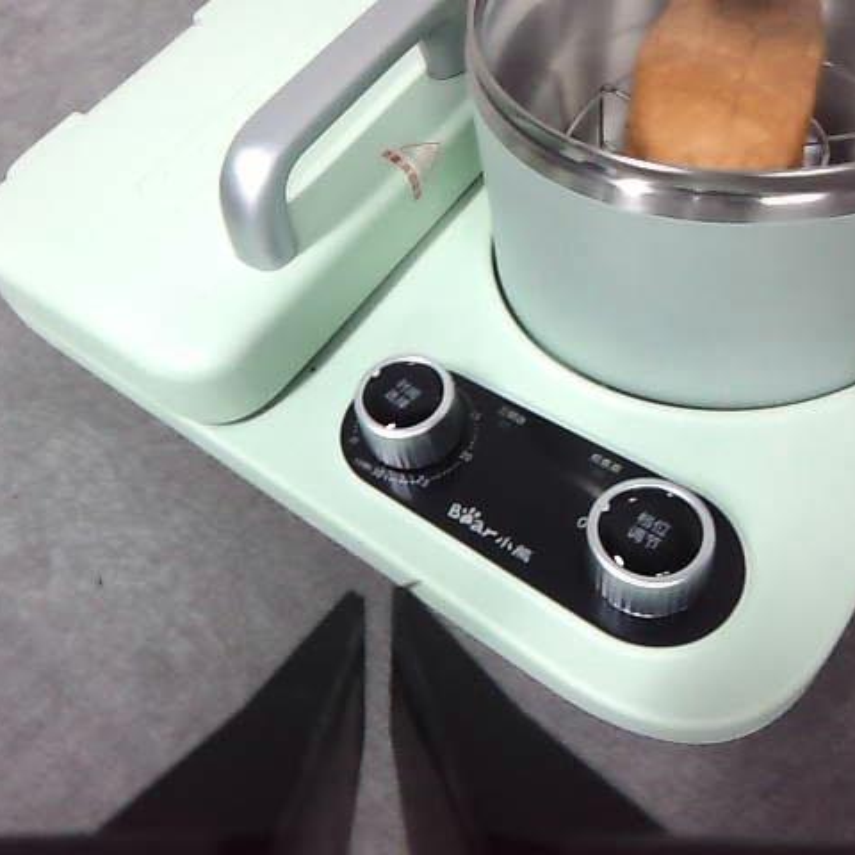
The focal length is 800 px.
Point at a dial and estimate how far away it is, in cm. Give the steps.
Pixel: (408, 405)
Edge pixels: (386, 361), (433, 464)
Size in the image = sqrt((433 - 386)^2 + (464 - 361)^2) = 113 px
Physical size ≈ 3.7 cm
Depth = focal length * physical size / size in the image = 800 * 3.7 / 113 = 26.2 cm
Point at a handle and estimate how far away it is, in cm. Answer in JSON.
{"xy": [301, 111], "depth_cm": 26.1}
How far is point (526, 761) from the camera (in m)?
0.076
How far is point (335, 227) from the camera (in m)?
0.284
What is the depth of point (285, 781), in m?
0.073
